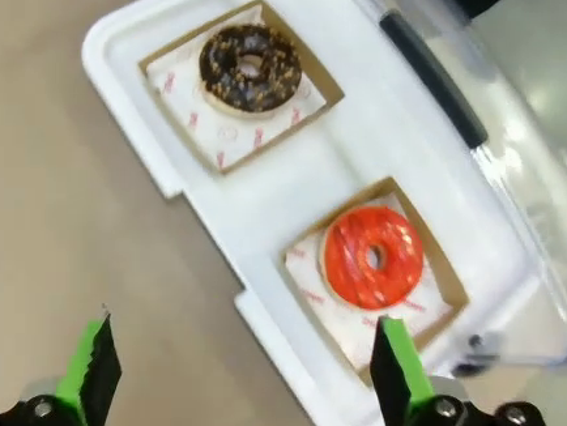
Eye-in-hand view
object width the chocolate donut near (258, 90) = 3.5 inches
